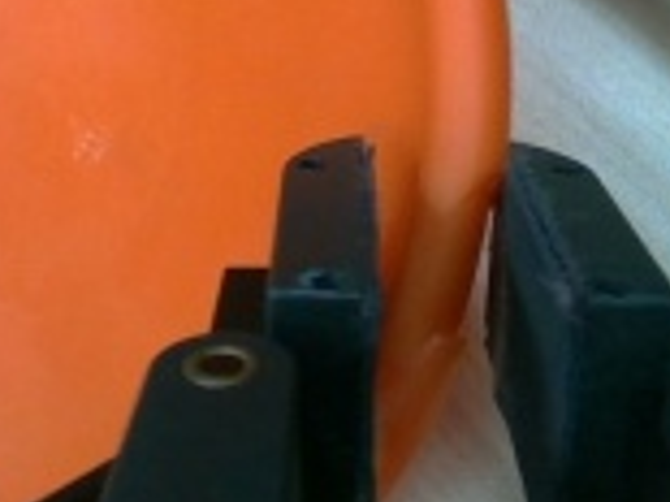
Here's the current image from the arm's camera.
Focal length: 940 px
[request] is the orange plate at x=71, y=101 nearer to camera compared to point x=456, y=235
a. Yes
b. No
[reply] b.
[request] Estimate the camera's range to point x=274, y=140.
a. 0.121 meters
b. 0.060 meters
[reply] a.
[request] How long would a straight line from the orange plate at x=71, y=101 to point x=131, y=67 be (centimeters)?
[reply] 1.3 centimeters.
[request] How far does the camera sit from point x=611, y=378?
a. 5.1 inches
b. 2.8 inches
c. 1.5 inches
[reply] b.
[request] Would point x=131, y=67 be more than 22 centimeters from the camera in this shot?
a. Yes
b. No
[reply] b.
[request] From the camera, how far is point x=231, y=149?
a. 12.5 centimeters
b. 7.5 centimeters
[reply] a.
